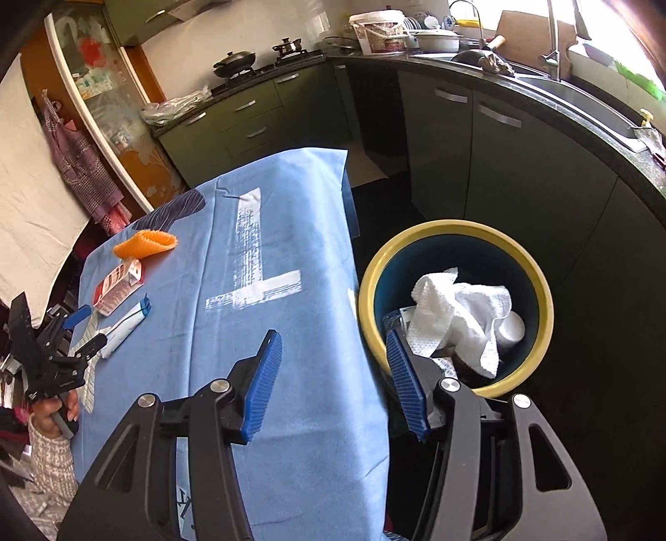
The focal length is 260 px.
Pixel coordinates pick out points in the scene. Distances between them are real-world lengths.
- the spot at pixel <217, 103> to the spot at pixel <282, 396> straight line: 70 inches.
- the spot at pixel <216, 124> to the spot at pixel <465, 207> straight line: 62 inches.
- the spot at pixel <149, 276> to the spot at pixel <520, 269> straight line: 22 inches.
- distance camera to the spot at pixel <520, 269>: 10 inches.
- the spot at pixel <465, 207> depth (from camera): 29 inches.
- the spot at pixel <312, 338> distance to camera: 9 inches.
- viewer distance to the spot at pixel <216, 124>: 55 inches.
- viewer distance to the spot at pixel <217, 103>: 50 inches.
